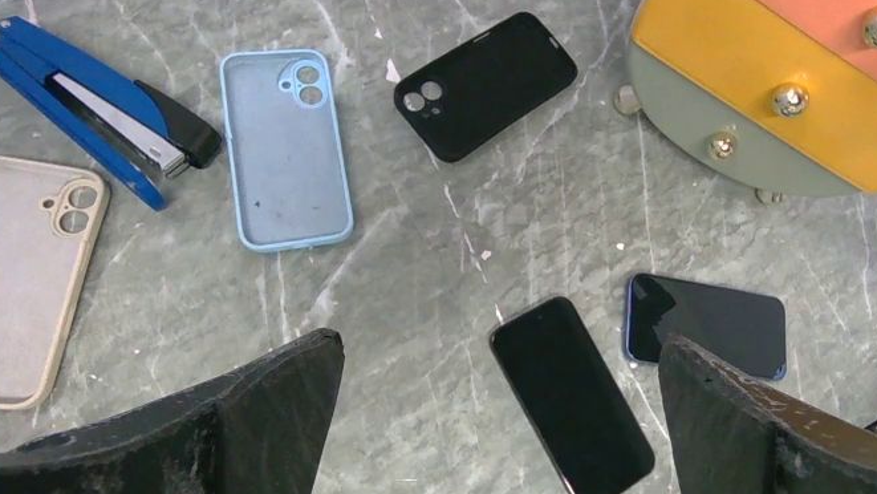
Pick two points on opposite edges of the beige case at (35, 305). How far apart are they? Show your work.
Physical size ≈ 15.7 cm
Edges: (35, 161), (35, 407)
Size in pixels = 407 − 161 = 246 px
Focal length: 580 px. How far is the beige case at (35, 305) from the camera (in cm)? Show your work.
Distance = focal length × physical size ÷ size in pixels = 580 × 15.7 ÷ 246 = 37.0 cm
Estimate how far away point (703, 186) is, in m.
0.506
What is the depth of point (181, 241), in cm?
38.1
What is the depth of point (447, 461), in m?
0.391
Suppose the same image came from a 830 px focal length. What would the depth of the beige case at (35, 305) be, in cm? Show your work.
Distance = focal length × physical size ÷ size in pixels = 830 × 15.7 ÷ 246 = 53.0 cm
